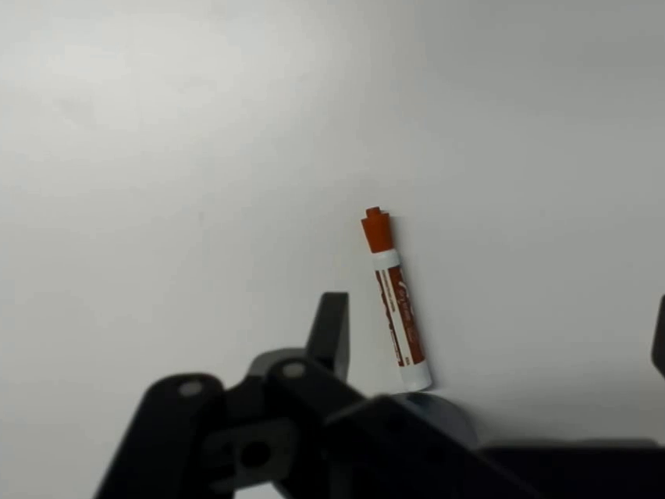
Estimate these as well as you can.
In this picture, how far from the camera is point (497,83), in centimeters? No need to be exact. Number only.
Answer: 35
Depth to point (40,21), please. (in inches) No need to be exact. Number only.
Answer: 15
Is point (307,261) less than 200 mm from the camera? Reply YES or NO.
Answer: NO.
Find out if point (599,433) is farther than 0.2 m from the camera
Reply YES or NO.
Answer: YES.
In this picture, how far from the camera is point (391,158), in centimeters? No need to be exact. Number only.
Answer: 36
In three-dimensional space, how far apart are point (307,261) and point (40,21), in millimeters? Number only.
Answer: 223
